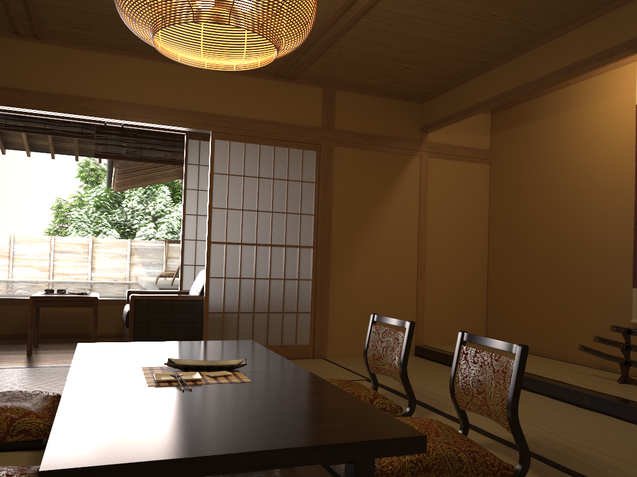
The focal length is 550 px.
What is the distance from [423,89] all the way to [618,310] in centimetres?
253

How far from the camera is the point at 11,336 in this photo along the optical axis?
219 inches

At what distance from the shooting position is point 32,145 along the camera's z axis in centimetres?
713

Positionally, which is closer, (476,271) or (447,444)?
(447,444)

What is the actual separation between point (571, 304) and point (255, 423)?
12.4 ft

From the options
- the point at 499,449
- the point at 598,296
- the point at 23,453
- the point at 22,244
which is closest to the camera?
the point at 23,453

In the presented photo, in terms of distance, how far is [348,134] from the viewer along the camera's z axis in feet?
16.7

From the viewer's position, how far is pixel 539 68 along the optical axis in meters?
3.95

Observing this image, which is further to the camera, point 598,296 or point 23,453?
point 598,296

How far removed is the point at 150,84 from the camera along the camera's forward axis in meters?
4.48

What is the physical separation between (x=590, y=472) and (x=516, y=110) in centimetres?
389

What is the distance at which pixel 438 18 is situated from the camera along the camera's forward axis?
367cm

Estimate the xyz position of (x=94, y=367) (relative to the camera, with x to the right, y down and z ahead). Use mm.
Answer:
(-974, 513, 2396)

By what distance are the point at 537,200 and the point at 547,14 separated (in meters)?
1.91

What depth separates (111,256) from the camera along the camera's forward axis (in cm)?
1163

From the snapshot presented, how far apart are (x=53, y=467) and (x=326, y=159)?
406cm

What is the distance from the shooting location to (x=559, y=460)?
2.45 metres

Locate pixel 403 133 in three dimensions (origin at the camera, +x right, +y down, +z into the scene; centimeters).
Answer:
(82, -112, 533)

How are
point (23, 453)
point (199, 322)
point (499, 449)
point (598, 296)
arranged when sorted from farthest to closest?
point (199, 322) → point (598, 296) → point (499, 449) → point (23, 453)

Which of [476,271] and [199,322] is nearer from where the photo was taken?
[199,322]

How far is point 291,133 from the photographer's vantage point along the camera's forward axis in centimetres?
490

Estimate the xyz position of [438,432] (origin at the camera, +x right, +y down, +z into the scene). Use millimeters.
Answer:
(492, 754, 2267)

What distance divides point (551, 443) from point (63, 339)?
4.72 metres
